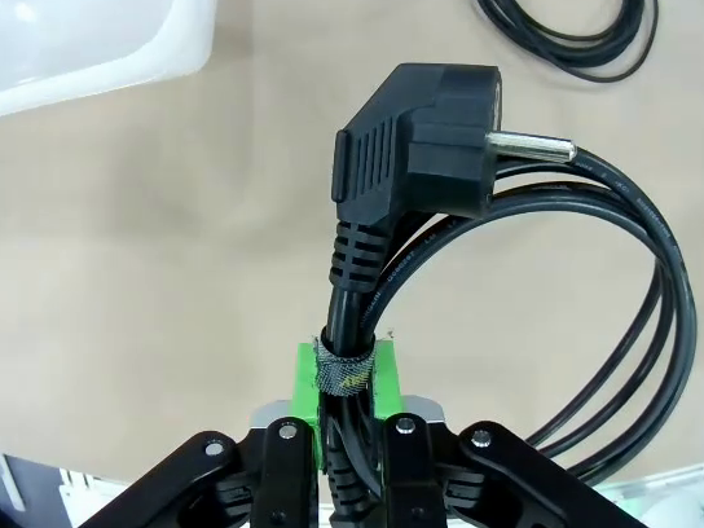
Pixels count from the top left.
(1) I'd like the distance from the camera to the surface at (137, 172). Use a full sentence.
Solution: The surface at (137, 172) sits 31.7 centimeters from the camera.
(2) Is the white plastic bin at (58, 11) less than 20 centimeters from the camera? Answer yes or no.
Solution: no
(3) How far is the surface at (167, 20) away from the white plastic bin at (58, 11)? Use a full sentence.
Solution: The segment joining the surface at (167, 20) and the white plastic bin at (58, 11) has a length of 18.9 centimeters.
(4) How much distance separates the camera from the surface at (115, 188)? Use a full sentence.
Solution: The surface at (115, 188) has a depth from the camera of 31.9 centimeters.
